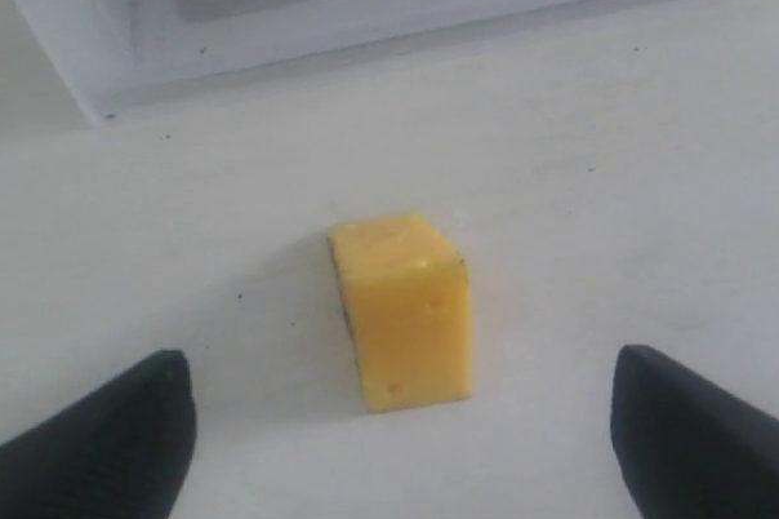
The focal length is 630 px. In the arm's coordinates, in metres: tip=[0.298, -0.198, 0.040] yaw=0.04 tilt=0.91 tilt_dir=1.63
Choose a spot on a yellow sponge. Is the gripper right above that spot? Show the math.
Yellow sponge: pixel (400, 307)
Going straight down, the gripper lands at: (418, 487)
Error right in the picture ~ -0.005 m
Error up in the picture ~ 0.034 m
Picture right, in the arm's axes = (cos(yaw), sin(yaw)) = (cos(0.04), sin(0.04)) = (0.999, 0.040)
Picture up, in the arm's axes = (-sin(yaw), cos(yaw)) = (-0.040, 0.999)
Move = error right * picture right + error up * picture up = -0.005 * (0.999, 0.040) + 0.034 * (-0.040, 0.999) = (-0.006, 0.034) m
New position = tip + move = (0.298, -0.198) + (-0.006, 0.034) = (0.292, -0.164) m
Distance to move = sqrt((-0.006)**2 + 0.034**2) = 0.035 m
Lined up (within 0.02 m)? 0.035 >= 0.02, so no
